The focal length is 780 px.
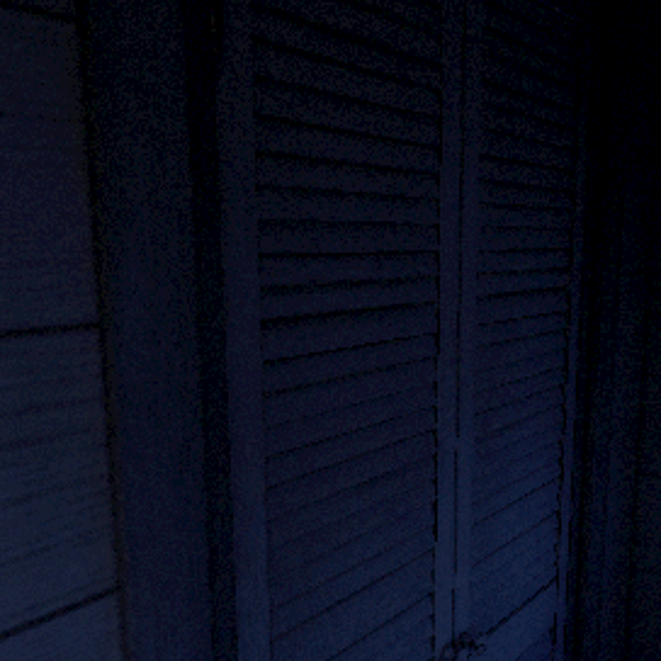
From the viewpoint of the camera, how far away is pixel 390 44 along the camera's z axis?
3.14 ft

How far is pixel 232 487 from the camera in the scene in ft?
2.41

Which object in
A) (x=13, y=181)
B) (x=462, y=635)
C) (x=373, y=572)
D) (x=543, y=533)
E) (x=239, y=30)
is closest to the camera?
(x=13, y=181)

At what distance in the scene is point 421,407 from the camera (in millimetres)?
1053

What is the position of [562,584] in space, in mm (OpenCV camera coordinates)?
(425, 486, 1540)

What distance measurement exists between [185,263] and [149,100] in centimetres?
13

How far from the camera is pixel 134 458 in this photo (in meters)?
0.60

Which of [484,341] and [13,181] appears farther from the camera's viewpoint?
[484,341]

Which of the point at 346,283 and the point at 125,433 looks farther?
the point at 346,283

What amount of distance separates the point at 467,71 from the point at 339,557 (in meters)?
0.65

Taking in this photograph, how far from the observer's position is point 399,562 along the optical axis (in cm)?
102

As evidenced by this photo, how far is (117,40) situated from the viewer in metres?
0.59

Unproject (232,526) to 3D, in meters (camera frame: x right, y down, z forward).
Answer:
(-0.10, 0.19, 0.73)

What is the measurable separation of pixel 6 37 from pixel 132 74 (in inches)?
4.0

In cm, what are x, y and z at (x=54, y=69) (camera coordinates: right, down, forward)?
(-20, -19, 56)

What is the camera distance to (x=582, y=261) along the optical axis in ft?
4.99

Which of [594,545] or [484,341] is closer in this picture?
[484,341]

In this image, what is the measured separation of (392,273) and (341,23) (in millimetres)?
277

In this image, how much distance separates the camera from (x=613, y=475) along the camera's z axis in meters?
1.76

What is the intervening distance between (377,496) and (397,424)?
10 centimetres

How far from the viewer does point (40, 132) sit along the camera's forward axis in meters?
0.55

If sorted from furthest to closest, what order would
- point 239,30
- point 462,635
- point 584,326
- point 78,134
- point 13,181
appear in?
point 584,326 > point 462,635 > point 239,30 > point 78,134 > point 13,181

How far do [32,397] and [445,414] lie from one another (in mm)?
679
